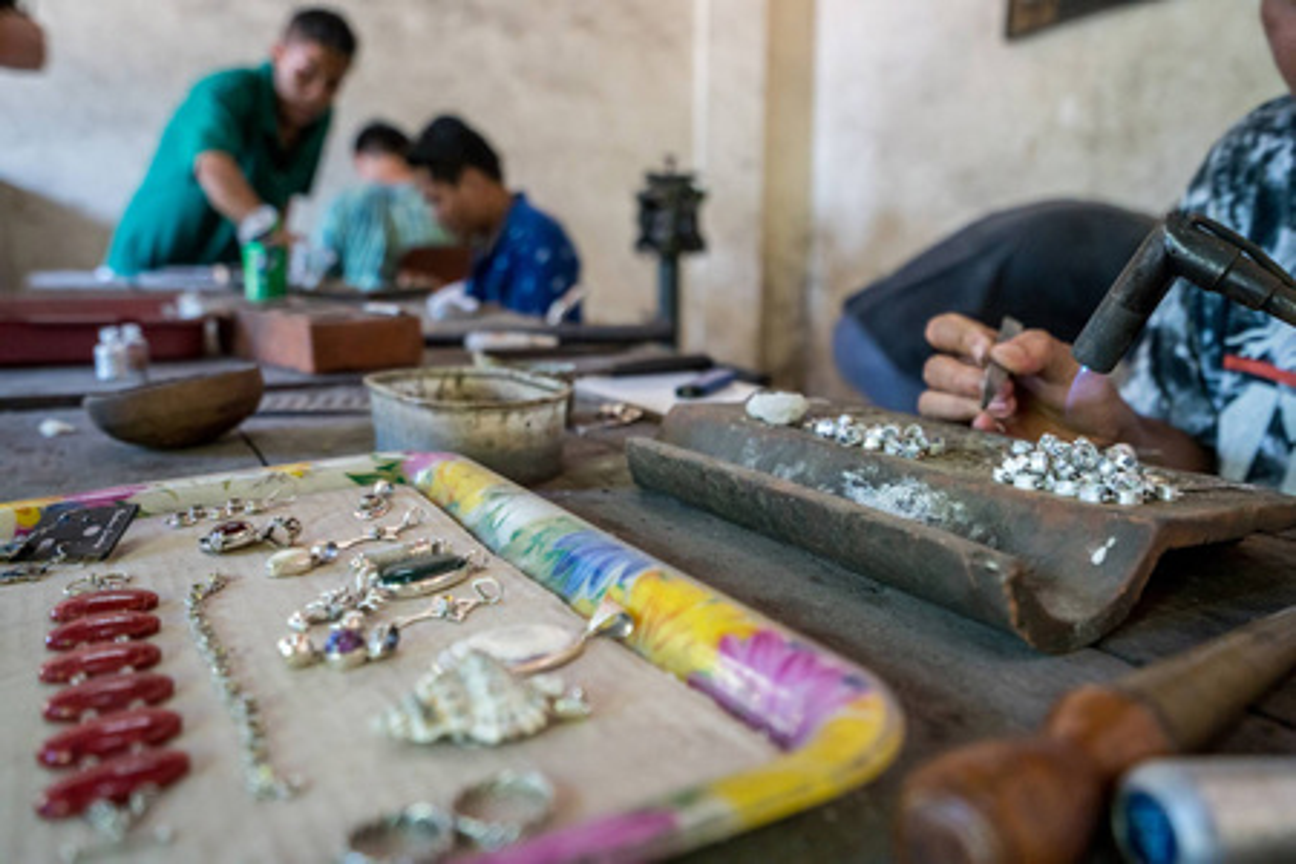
Q1. More than 22 mm wide: is that true of the silver jewelry piece at (237, 698)?
A1. Nope.

Q2. In the real world, how long is the wooden bowl at (180, 407)? Tell me briefly.
A2. Approximately 123 mm.

Q3. Can you tell me which is farther away, the silver jewelry piece at (237, 698) or the wooden bowl at (180, 407)? Answer in a sentence.
A3. That's the wooden bowl.

